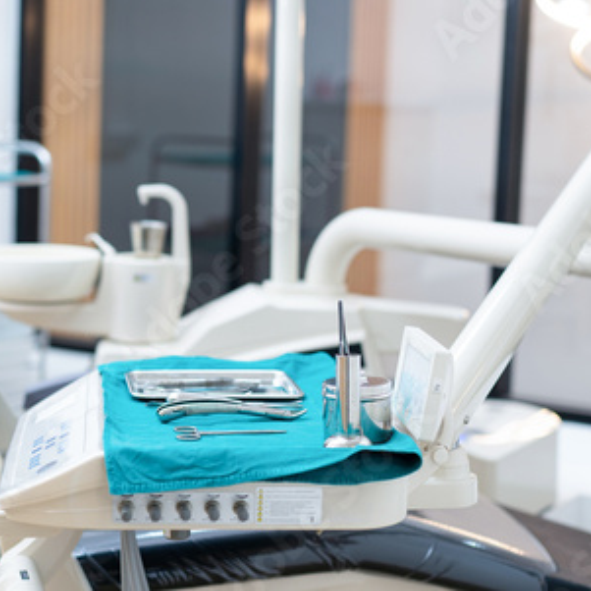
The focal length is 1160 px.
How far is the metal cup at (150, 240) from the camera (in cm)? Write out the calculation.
Edges: (148, 219), (148, 257)
Actual size across the view ~ 9.1 cm
Size in pixels = 257 - 219 = 38 px
Distance = focal length * actual size / size in pixels = 1160 * 9.1 / 38 = 277.8 cm
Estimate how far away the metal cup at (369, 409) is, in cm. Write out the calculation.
Edges: (364, 373), (364, 444)
Actual size across the view ~ 8.3 cm
Size in pixels = 444 - 373 = 71 px
Distance = focal length * actual size / size in pixels = 1160 * 8.3 / 71 = 135.6 cm
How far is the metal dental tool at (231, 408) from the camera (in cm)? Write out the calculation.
Edges: (156, 411), (306, 409)
Actual size across the view ~ 18.4 cm
Size in pixels = sqrt((306 - 156)**2 + (411 - 409)**2) = 150 px
Distance = focal length * actual size / size in pixels = 1160 * 18.4 / 150 = 142.3 cm
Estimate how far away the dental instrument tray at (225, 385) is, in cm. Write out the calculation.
Edges: (126, 385), (297, 385)
Actual size across the view ~ 23.4 cm
Size in pixels = 297 - 126 = 171 px
Distance = focal length * actual size / size in pixels = 1160 * 23.4 / 171 = 158.7 cm
